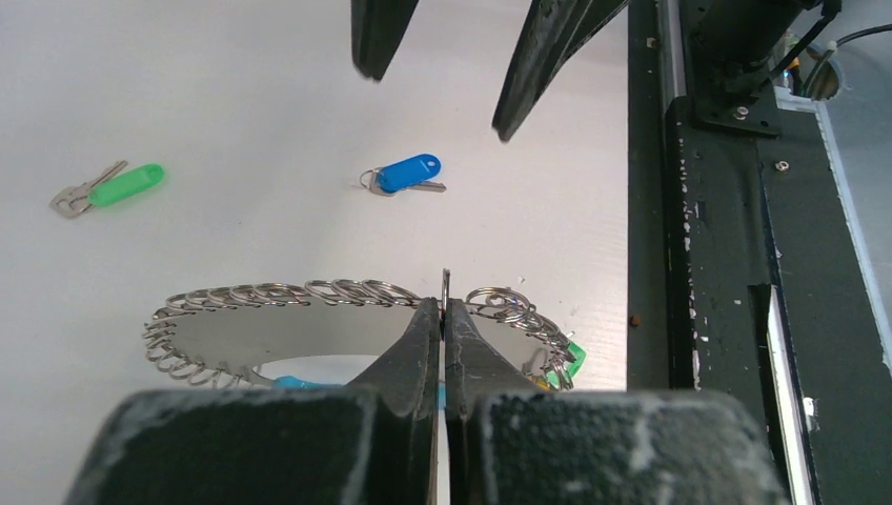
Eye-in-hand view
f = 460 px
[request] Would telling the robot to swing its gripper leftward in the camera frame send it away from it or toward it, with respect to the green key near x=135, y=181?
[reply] Toward it.
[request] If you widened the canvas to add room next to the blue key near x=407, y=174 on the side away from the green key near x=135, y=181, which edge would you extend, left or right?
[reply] Right.
